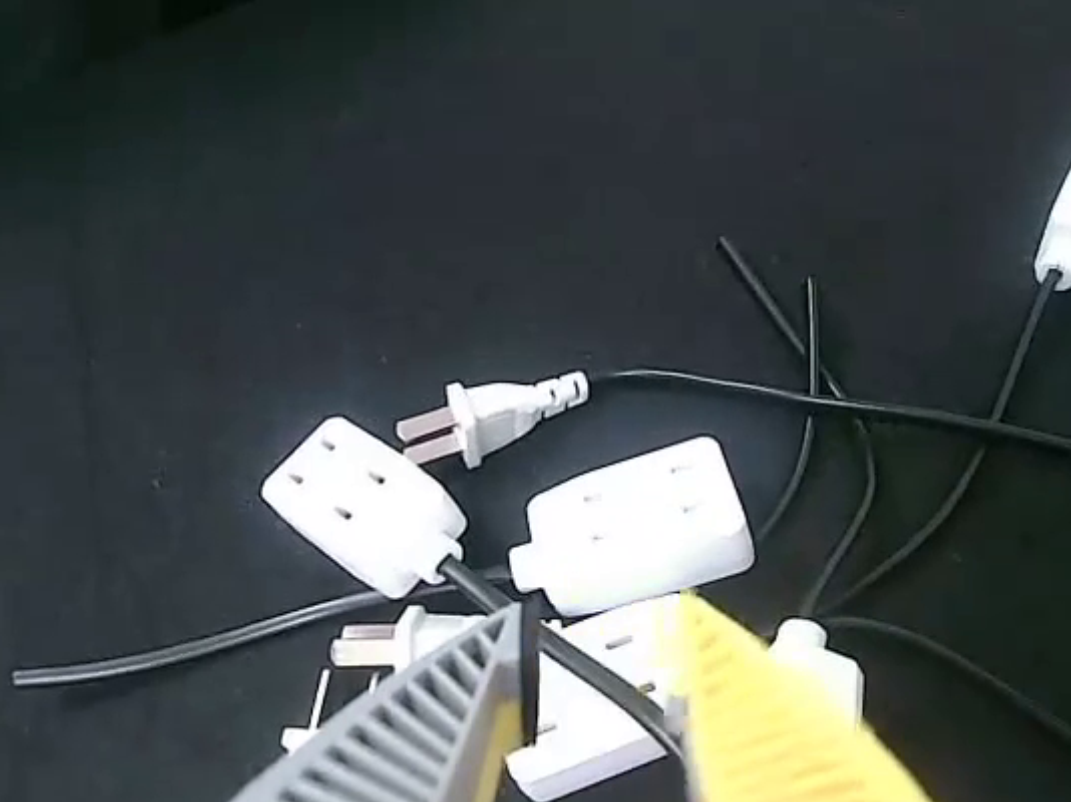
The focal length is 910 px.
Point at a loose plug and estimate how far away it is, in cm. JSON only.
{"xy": [486, 418], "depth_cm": 23.0}
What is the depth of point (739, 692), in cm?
10.8
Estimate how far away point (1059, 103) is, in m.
0.27
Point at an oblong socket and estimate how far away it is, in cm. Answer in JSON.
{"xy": [632, 520], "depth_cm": 20.6}
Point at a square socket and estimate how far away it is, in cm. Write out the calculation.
Pixel: (362, 508)
Edge pixels: (331, 559), (410, 461)
Size in pixels = sqrt((410 - 331)^2 + (559 - 461)^2) = 126 px
Physical size: about 3.0 cm
Depth = focal length * physical size / size in pixels = 910 * 3.0 / 126 = 21.7 cm
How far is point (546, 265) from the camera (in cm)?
27.4
